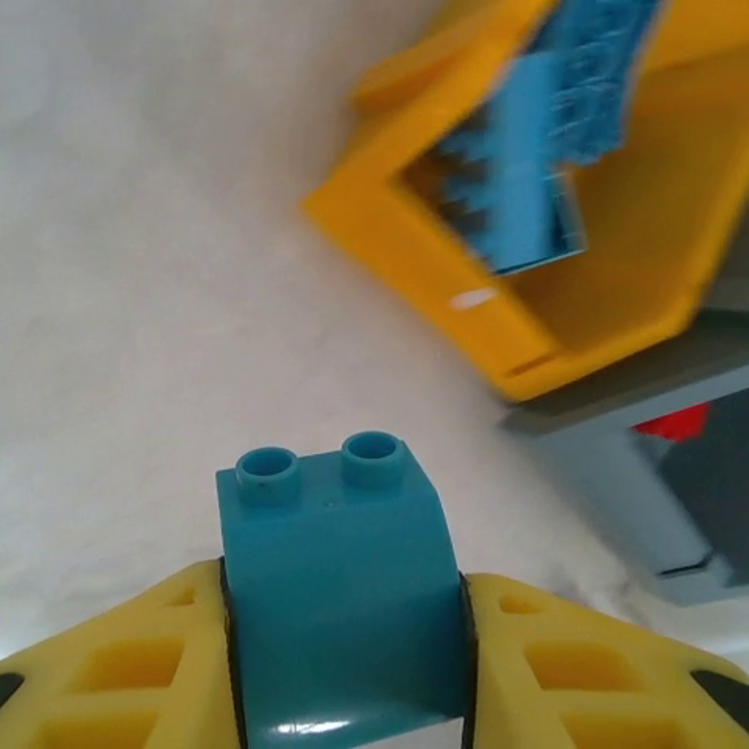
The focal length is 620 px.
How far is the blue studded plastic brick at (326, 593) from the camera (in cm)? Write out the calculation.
Real span ≈ 3.1 cm
Endpoints: (231, 606), (457, 576)
Apparent span = √((457 − 231)² + (606 − 576)²) = 228 px
Depth = focal length × real span ÷ apparent span = 620 × 3.1 ÷ 228 = 8.4 cm
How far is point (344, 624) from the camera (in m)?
0.083
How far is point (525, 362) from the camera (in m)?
0.228
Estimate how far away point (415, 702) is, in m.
0.084
